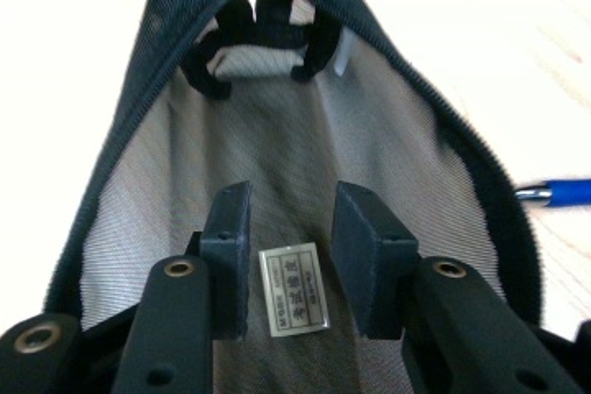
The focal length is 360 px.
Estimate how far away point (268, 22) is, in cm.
13.7
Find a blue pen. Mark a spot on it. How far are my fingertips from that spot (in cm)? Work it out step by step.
Where the fingertips would meet: at (285, 217), depth ≈ 11.2 cm
Blue pen: at (562, 191), depth ≈ 14.5 cm
Ahead = object depth - fingertip depth = 14.5 - 11.2 = 3.3 cm
Right of the fingertips ≈ 11.6 cm
Down from the fingertips ≈ -0.9 cm
Total distance = sqrt(ahead^2 + right^2 + down^2) = sqrt(3.3^2 + 11.6^2 + (-0.9)^2) = 12.1 cm
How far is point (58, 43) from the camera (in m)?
0.180
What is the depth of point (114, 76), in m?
0.174
